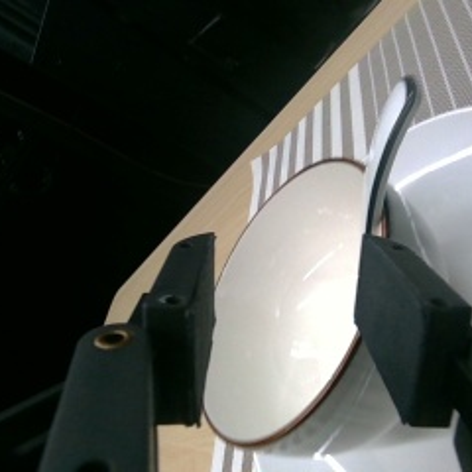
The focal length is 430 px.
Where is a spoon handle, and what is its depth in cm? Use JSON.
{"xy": [390, 138], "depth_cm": 11.8}
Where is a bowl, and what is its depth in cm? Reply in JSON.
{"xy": [282, 384], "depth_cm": 18.6}
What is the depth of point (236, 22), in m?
1.43
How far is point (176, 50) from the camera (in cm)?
143.8
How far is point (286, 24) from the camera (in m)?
1.51
